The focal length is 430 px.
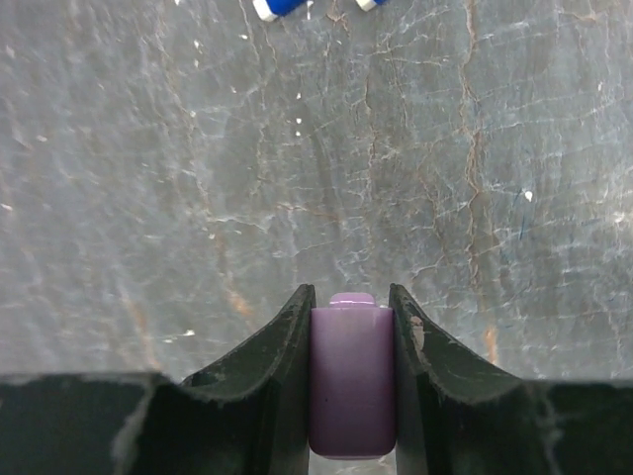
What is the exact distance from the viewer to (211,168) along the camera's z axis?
281 millimetres

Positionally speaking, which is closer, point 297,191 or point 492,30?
point 492,30

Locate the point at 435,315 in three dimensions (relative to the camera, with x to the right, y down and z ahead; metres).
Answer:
(0.071, 0.046, 0.249)

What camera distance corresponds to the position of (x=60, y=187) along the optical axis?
0.340 metres

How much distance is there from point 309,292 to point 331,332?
2.2 centimetres

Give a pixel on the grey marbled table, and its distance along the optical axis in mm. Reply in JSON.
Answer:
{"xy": [546, 178], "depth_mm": 203}

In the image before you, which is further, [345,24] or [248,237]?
[248,237]

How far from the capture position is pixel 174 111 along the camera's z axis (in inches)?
10.98

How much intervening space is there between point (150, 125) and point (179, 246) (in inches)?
3.29

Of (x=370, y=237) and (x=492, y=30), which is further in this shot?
(x=370, y=237)

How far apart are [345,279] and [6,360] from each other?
1.226ft

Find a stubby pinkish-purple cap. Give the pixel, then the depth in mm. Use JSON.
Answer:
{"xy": [351, 381], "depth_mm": 111}

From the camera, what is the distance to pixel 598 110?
0.610 ft

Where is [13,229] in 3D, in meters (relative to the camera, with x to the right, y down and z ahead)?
(-0.248, -0.007, 0.376)

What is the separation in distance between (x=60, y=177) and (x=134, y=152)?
0.076 metres

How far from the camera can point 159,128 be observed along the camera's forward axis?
0.287 meters

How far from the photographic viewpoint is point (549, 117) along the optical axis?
7.68 inches

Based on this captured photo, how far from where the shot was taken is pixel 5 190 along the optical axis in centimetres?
36.5

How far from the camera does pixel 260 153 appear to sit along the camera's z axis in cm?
26.4
